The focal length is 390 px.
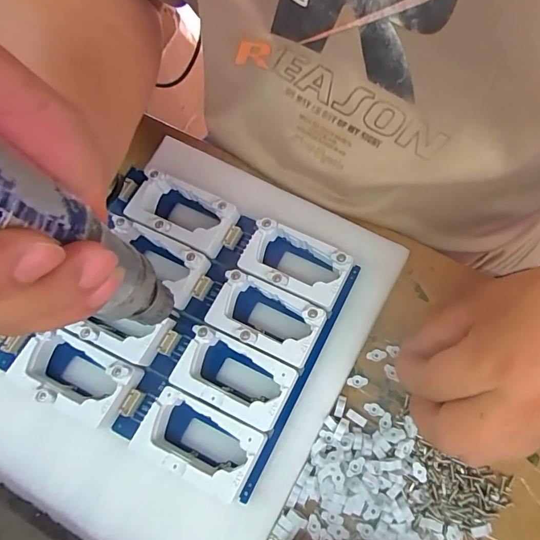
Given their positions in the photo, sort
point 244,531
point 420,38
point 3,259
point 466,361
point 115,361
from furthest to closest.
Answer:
point 115,361 > point 244,531 > point 420,38 > point 466,361 > point 3,259

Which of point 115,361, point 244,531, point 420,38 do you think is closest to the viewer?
point 420,38

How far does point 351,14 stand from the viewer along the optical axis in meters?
0.219

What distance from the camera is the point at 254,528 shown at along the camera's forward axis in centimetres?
22.7

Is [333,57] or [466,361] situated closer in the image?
[466,361]

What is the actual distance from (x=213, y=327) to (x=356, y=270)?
0.333ft

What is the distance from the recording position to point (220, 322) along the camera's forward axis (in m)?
0.255

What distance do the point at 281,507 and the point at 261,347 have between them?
3.73 inches

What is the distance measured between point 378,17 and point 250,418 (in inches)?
9.34

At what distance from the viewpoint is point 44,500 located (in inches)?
10.11

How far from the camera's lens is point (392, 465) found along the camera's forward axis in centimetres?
22.0

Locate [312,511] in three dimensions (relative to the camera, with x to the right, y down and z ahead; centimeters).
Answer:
(2.8, 14.8, 23.3)

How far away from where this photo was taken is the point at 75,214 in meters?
0.161

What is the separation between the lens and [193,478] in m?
0.227

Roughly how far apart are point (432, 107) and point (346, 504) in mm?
243

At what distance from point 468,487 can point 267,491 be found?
0.121 metres

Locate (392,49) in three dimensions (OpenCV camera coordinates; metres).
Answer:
(0.072, -0.126, 0.217)

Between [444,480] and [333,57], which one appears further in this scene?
[333,57]

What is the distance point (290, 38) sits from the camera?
249 mm

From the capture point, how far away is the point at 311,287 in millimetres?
252

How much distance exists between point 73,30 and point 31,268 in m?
0.179

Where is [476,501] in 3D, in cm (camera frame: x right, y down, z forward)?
(12.5, 13.9, 21.0)

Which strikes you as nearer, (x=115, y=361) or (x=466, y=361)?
(x=466, y=361)
